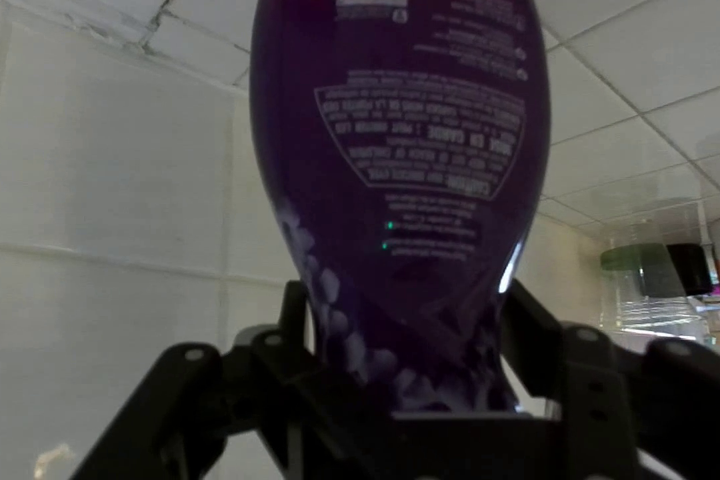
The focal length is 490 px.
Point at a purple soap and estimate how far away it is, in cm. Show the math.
Position in the image: (401, 104)
Opposite edges: (273, 206), (536, 206)
Span in the image = 536 - 273 = 263 px
True span: about 7.7 cm
Distance from the camera = focal length * true span / span in the image = 490 * 7.7 / 263 = 14.3 cm
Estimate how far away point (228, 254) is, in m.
0.265
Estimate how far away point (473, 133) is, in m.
0.138
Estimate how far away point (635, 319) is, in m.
0.624
